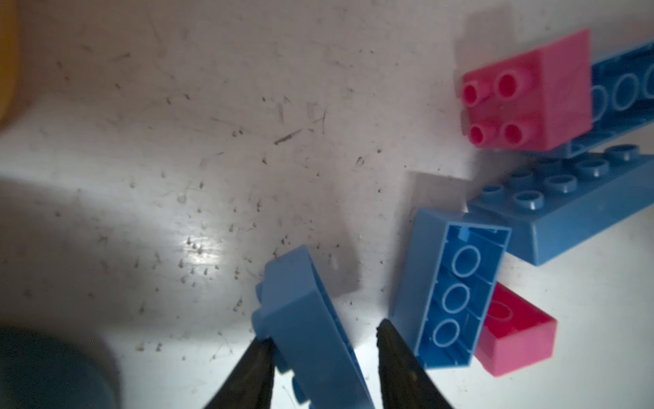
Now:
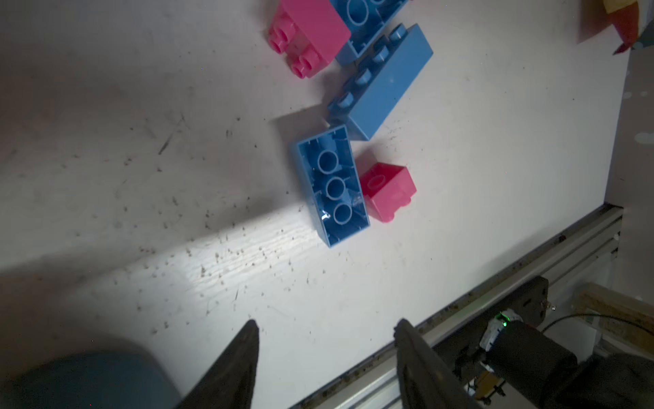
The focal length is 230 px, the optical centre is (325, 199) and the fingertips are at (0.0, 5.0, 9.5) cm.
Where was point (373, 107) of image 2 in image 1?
[561, 229]
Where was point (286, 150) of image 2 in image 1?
[408, 213]
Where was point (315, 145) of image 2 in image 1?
[463, 235]
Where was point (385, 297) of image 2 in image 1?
out of view
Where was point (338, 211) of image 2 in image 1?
[443, 327]
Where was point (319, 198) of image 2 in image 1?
[431, 300]
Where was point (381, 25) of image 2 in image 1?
[610, 134]
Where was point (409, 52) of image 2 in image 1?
[634, 186]
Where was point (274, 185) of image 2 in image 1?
[373, 245]
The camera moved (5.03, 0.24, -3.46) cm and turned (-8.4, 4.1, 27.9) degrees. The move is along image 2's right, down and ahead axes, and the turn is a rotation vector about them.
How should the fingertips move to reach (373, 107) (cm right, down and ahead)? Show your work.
Match in image 1: (561, 229)
Lens distortion: small
Without the rotation = (561, 229) rotated by (8.4, -4.1, -27.9) degrees = (515, 90)
Shift in x = 515 − 373 = 142 px
Pixels from centre = 515 − 325 = 190 px
Depth = (focal length × move right − pixels from centre × move ahead) ÷ shift = (230 × 5.03 − 190 × (-3.46)) ÷ 142 = (1156.9 − (-657.4)) ÷ 142 = 1814.3 ÷ 142 = 12.8 cm
Right of the camera ≈ 2.7 cm
Down from the camera ≈ -4.8 cm
Offset = (right, down, depth) − fingertips = (2.7, -4.8, 12.8) − (0.0, 5.0, 9.5) = (2.7, -9.8, 3.3) cm
Would closing now pinch that exact spot? no
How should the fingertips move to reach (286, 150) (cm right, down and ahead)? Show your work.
Match in image 1: (408, 213)
Lens distortion: small
Without the rotation = (408, 213) rotated by (8.4, -4.1, -27.9) degrees = (380, 144)
Shift in x = 380 − 286 = 94 px
Pixels from centre = 380 − 325 = 55 px
Depth = (focal length × move right − pixels from centre × move ahead) ÷ shift = (230 × 5.03 − 55 × (-3.46)) ÷ 94 = (1156.9 − (-190.3)) ÷ 94 = 1347.2 ÷ 94 = 14.3 cm
Right of the camera ≈ -2.4 cm
Down from the camera ≈ -2.9 cm
Offset = (right, down, depth) − fingertips = (-2.4, -2.9, 14.3) − (0.0, 5.0, 9.5) = (-2.4, -7.9, 4.8) cm
Would closing now pinch that exact spot? no
